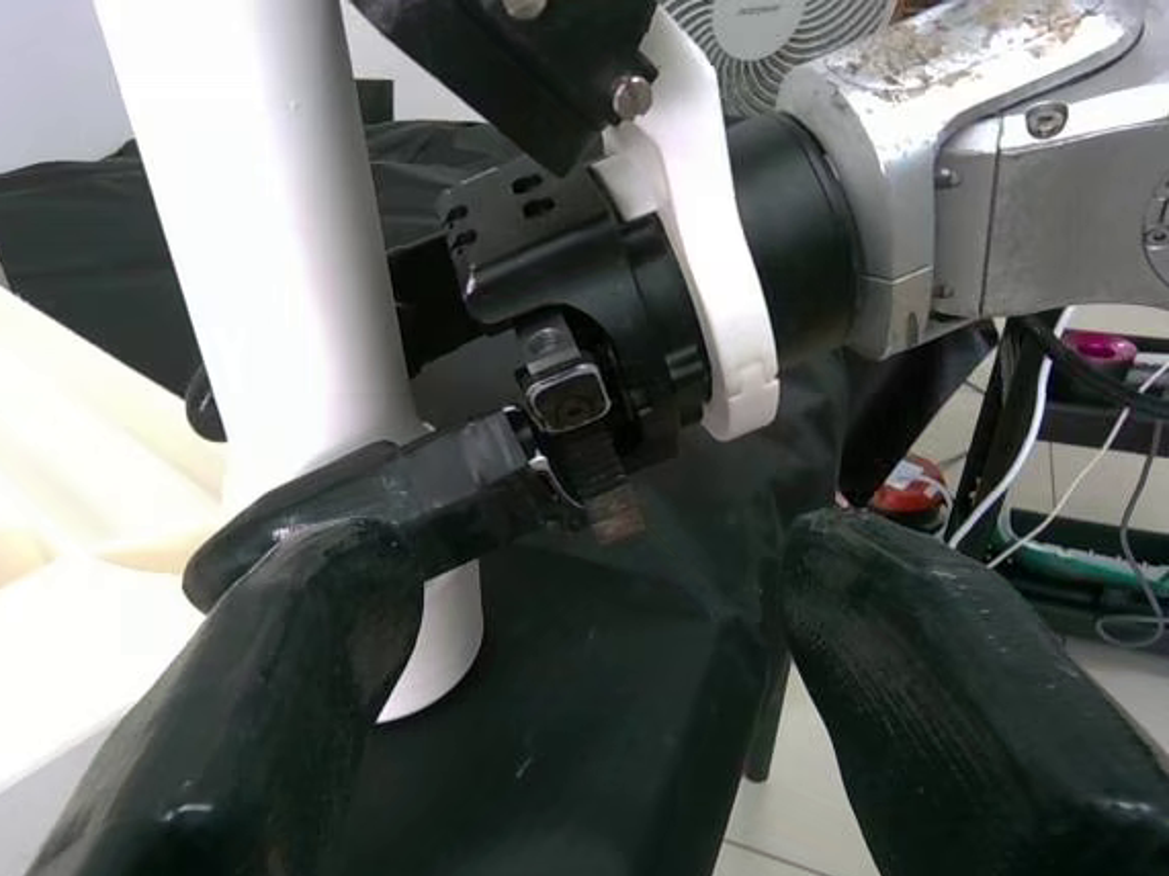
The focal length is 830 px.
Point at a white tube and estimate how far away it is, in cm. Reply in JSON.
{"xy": [238, 86], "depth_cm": 12.5}
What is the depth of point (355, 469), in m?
0.135
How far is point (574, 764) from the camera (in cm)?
17.7
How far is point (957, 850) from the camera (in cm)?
6.5
